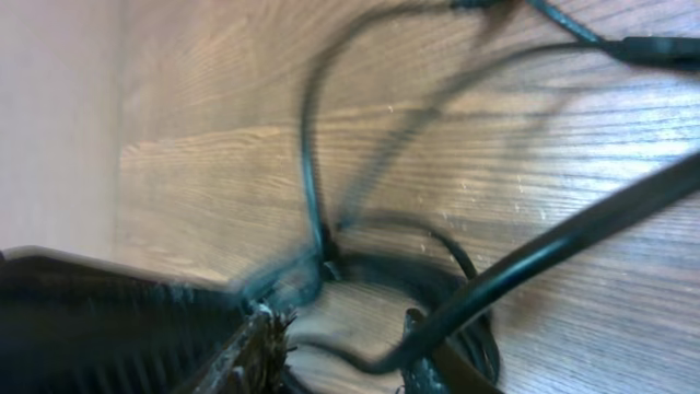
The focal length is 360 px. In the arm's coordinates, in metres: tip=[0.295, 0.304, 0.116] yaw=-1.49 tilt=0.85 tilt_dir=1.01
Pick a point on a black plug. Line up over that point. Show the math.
Black plug: at (667, 53)
Where the gripper would land: (507, 267)
Error right in the image: about 0.066 m
Error up in the image: about 0.096 m
Image right, in the arm's axes = (cos(yaw), sin(yaw)) = (cos(-1.49), sin(-1.49)) = (0.081, -0.997)
Image up, in the arm's axes = (-sin(yaw), cos(yaw)) = (0.997, 0.081)
Move = error right * image right + error up * image up = 0.066 * (0.081, -0.997) + 0.096 * (0.997, 0.081) = (0.101, -0.058) m
Goal = tip + move = (0.295, 0.304) + (0.101, -0.058) = (0.396, 0.246) m
Length of the move = sqrt(0.101^2 + (-0.058)^2) = 0.116 m
Lined up before the move (within 0.02 m)? 0.116 >= 0.02, so no
